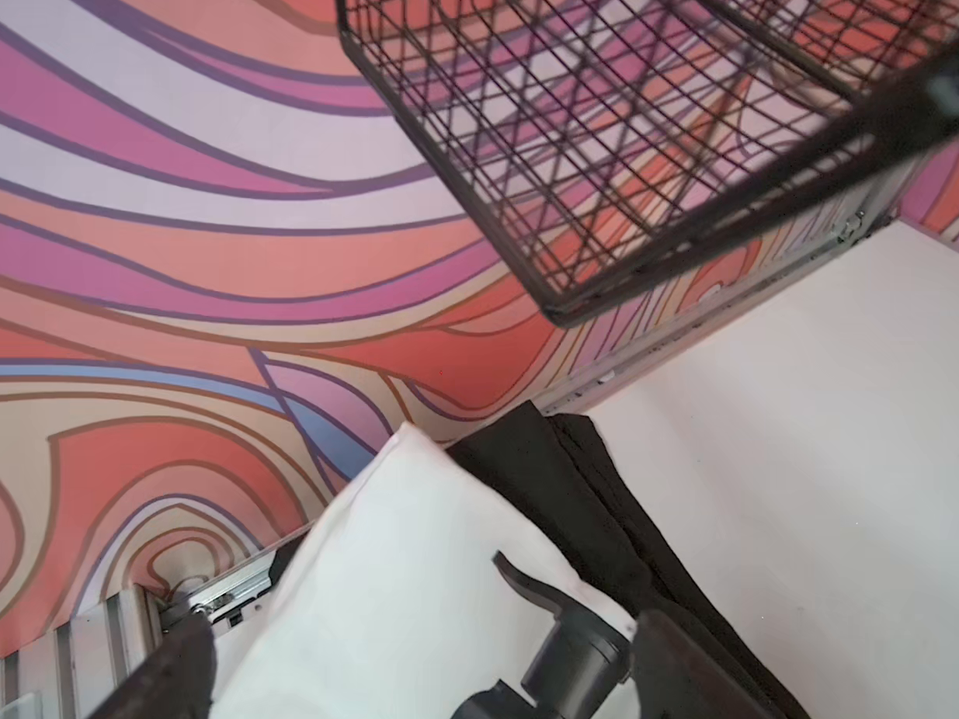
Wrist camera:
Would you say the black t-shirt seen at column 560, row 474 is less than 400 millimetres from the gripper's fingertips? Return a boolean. True
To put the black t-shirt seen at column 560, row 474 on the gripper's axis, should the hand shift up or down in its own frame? Down
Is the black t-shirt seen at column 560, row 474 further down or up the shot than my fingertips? Up
